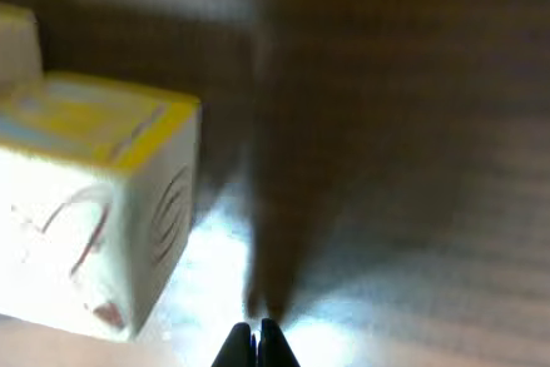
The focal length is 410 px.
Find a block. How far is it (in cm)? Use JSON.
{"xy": [69, 177], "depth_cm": 5.1}
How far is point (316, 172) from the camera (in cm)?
7.5
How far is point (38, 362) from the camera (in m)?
0.126
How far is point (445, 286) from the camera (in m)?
0.083
